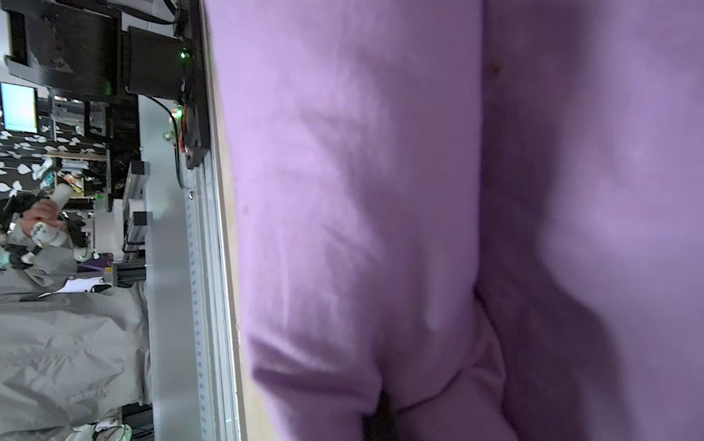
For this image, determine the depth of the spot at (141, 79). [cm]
About 34.4 centimetres
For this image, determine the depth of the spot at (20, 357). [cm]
About 83.0 centimetres
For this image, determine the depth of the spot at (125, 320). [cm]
About 99.3 centimetres
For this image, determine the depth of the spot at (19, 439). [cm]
About 81.9 centimetres
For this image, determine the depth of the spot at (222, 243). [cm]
About 31.8 centimetres
